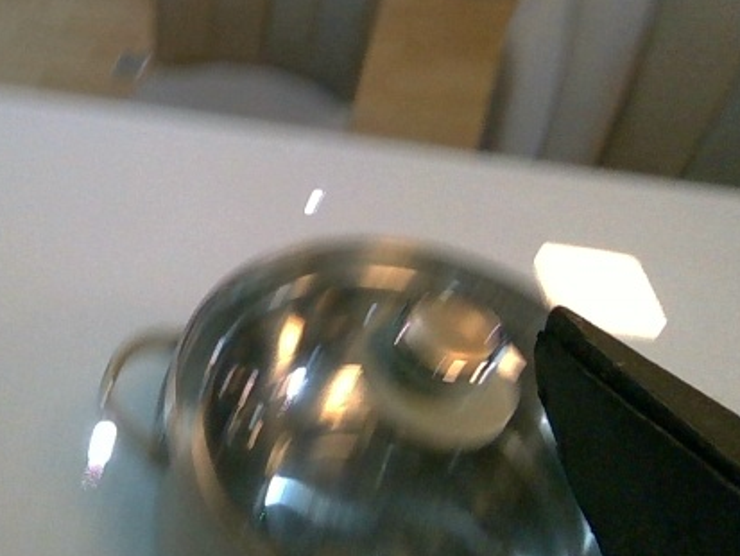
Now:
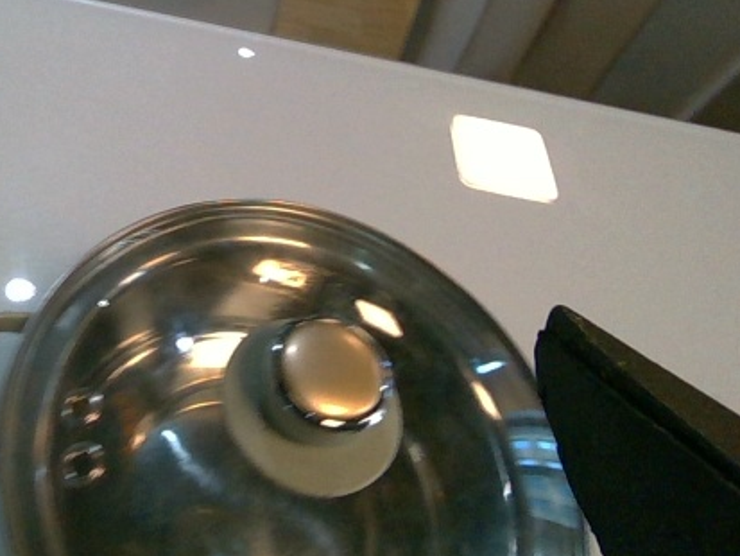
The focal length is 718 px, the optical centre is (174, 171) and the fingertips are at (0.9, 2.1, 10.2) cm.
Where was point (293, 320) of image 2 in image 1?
[412, 302]
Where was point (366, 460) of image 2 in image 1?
[488, 408]
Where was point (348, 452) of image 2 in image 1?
[472, 401]
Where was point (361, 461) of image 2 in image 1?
[484, 410]
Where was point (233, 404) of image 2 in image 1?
[373, 371]
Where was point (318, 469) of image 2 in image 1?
[449, 416]
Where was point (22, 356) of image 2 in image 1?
[179, 357]
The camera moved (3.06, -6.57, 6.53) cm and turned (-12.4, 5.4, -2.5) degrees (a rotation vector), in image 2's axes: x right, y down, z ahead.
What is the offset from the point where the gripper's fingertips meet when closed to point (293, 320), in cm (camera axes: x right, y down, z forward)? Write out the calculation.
Same point in image 1: (412, 302)
Lens distortion: small
Corrected for the turn = (412, 302) rotated by (12.4, -5.4, 2.5) degrees = (333, 152)
Disparity in y = 152 − 320 = -168 px
Pixels from centre = 152 − 171 = -19 px
Depth = (focal length × move down − pixels from centre × move ahead) ÷ disparity = (718 × (-6.57) − (-19) × 6.53) ÷ (-168) = (-4717.26 − (-124.07)) ÷ (-168) = -4593.19 ÷ (-168) = 27.3 cm
Right of the camera = (x − centre x) × depth ÷ focal length = (293 − 174) × 27.3 ÷ 718 = 4.5 cm
Down from the camera = (y − centre y) × depth ÷ focal length = (320 − 171) × 27.3 ÷ 718 = 5.7 cm
Offset = (right, down, depth) − fingertips = (4.5, 5.7, 27.3) − (0.9, 2.1, 10.2) = (3.6, 3.6, 17.1) cm
If I closed now, would that point be between the fingertips? no
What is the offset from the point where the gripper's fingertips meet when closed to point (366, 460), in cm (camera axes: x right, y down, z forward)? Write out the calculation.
Same point in image 1: (488, 408)
Lens distortion: small
Corrected for the turn = (488, 408) rotated by (12.4, -5.4, 2.5) degrees = (391, 250)
Disparity in y = 250 − 460 = -210 px
Pixels from centre = 250 − 171 = 79 px
Depth = (focal length × move down − pixels from centre × move ahead) ÷ disparity = (718 × (-6.57) − 79 × 6.53) ÷ (-210) = (-4717.26 − 515.87) ÷ (-210) = -5233.13 ÷ (-210) = 24.9 cm
Right of the camera = (x − centre x) × depth ÷ focal length = (366 − 174) × 24.9 ÷ 718 = 6.7 cm
Down from the camera = (y − centre y) × depth ÷ focal length = (460 − 171) × 24.9 ÷ 718 = 10.0 cm
Offset = (right, down, depth) − fingertips = (6.7, 10.0, 24.9) − (0.9, 2.1, 10.2) = (5.8, 7.9, 14.7) cm
If I closed now, would that point be between the fingertips? no
